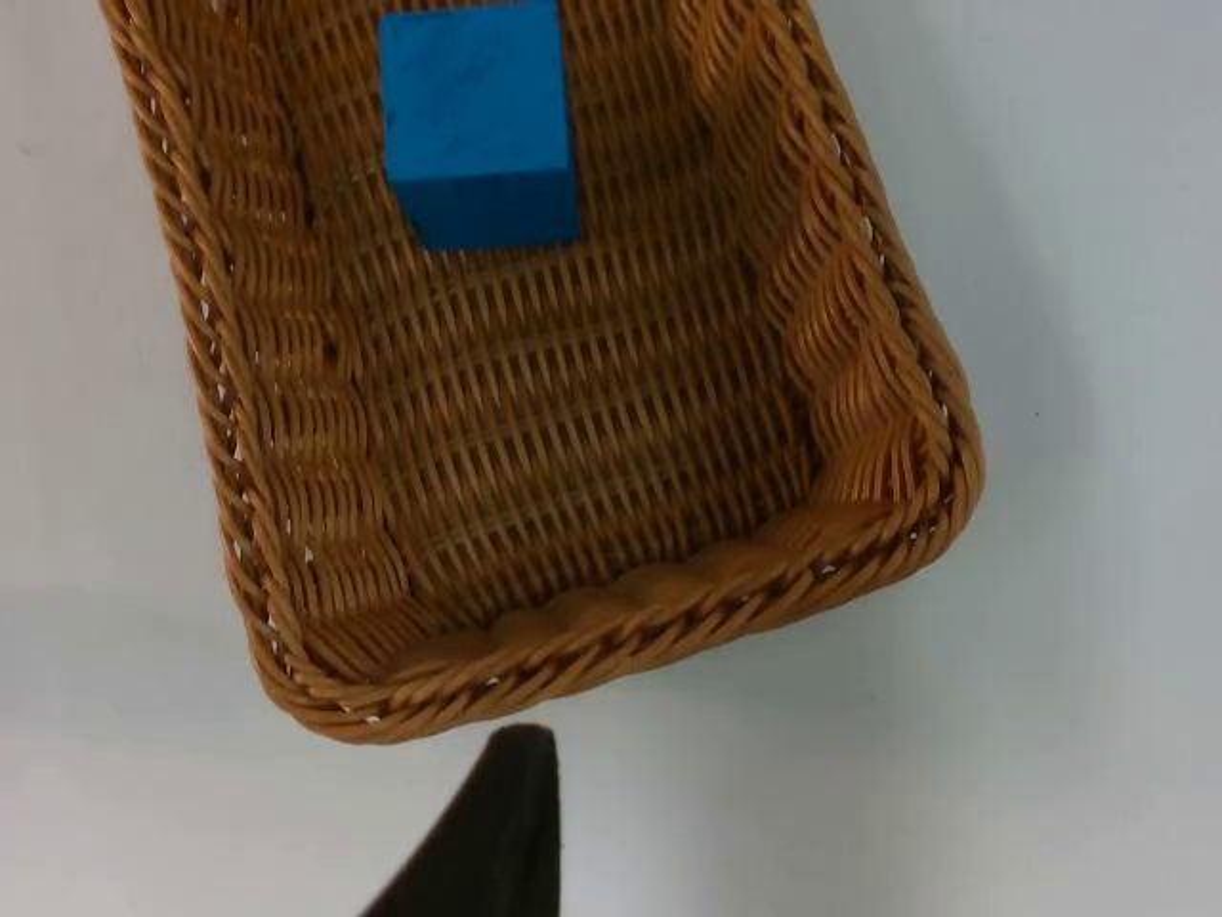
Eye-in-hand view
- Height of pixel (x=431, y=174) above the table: 0.066 metres
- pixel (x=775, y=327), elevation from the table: 0.015 metres
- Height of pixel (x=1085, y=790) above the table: 0.000 metres
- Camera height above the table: 0.356 metres
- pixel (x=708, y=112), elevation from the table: 0.016 metres
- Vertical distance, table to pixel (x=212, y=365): 0.060 metres
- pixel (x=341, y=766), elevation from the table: 0.000 metres
